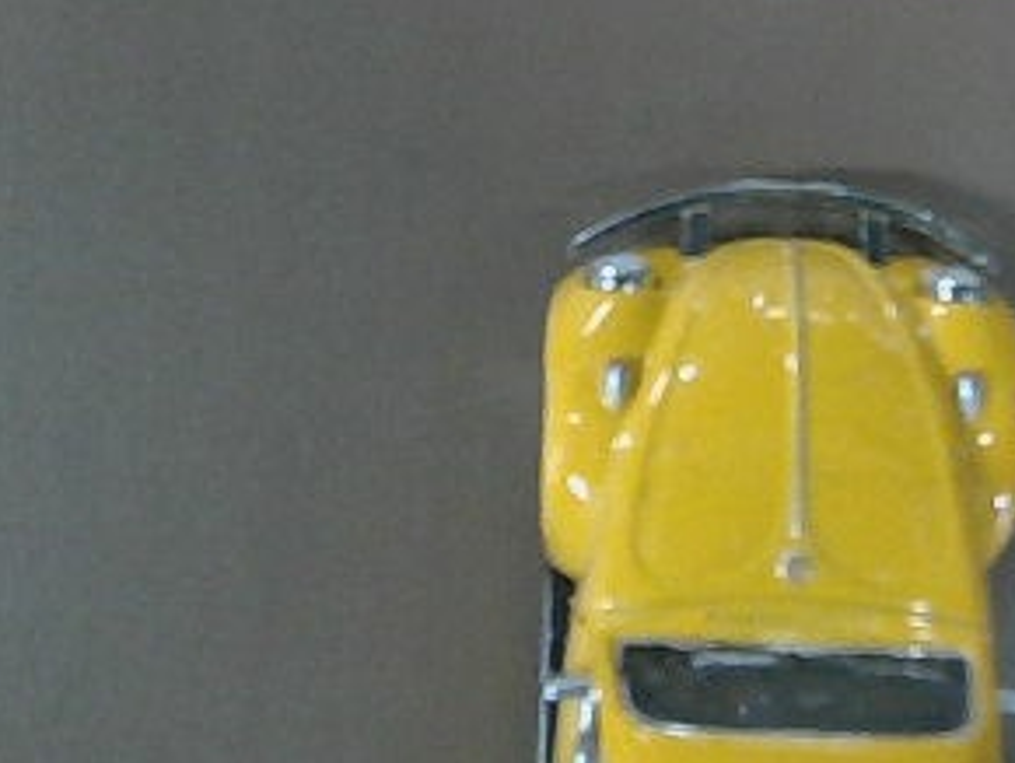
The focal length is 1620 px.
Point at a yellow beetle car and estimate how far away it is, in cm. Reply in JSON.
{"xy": [785, 369], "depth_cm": 14.9}
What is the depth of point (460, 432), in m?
0.180
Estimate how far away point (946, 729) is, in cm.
13.6
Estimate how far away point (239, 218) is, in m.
0.179
